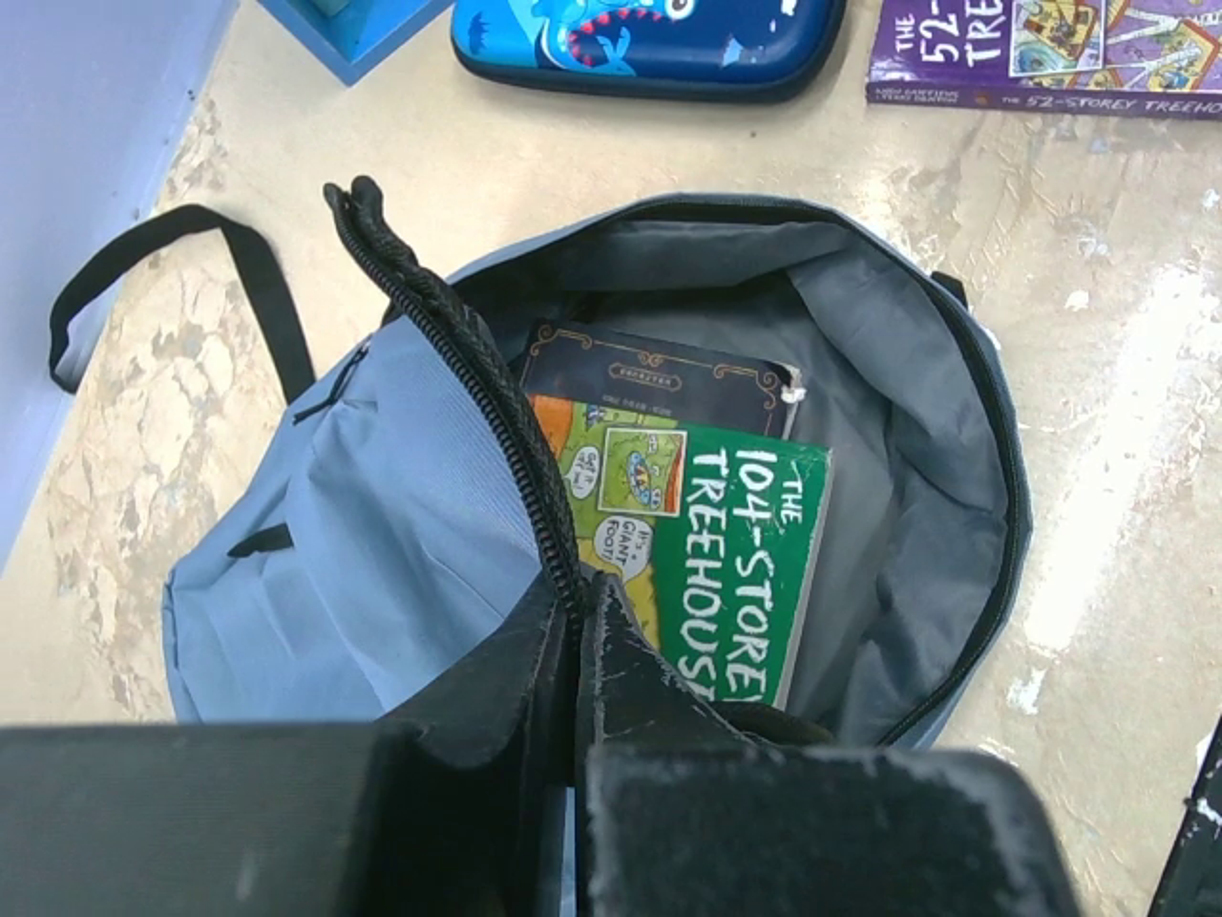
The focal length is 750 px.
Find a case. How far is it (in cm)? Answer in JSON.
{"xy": [676, 48], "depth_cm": 38.2}
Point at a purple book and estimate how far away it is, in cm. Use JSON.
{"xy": [1138, 58], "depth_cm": 33.2}
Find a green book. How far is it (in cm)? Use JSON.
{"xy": [701, 514], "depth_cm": 32.1}
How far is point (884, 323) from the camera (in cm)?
31.6
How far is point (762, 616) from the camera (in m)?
0.305
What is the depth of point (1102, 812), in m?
0.315
